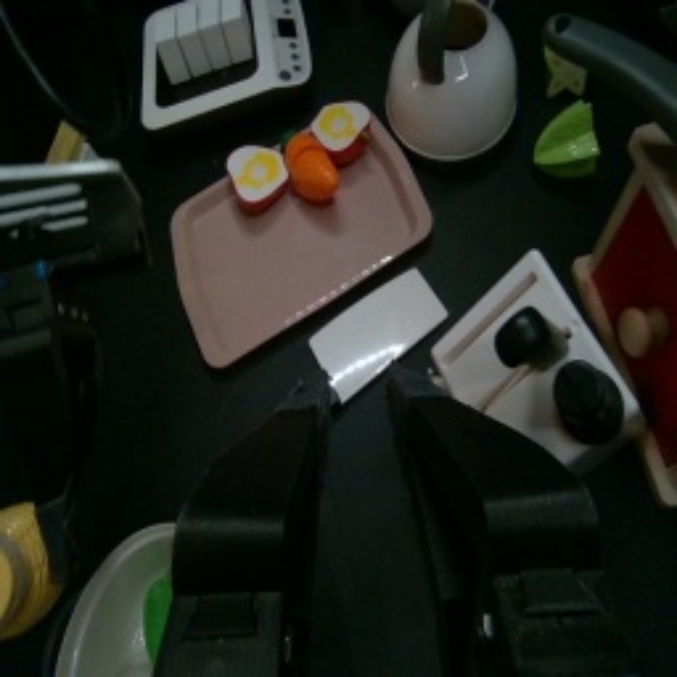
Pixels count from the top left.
- Less than 250 mm between the lens and the green leaf at <567, 138>? (Y/N)
- N
- Guess how far the pink tray at <268, 265> is from the lens.
- 374 mm
- Taking depth into account, what's the distance between the green leaf at <567, 138> and the spot at pixel <345, 202>?
- 197 mm
